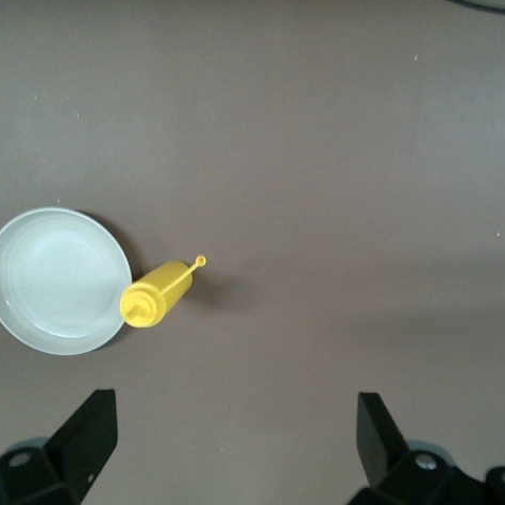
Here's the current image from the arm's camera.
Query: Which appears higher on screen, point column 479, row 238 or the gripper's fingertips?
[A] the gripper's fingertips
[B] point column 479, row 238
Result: B
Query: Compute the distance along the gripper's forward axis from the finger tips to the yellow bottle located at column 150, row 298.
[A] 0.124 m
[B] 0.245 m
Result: B
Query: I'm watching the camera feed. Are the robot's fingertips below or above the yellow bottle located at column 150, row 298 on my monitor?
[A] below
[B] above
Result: A
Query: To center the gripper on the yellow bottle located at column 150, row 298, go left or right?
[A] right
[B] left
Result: B
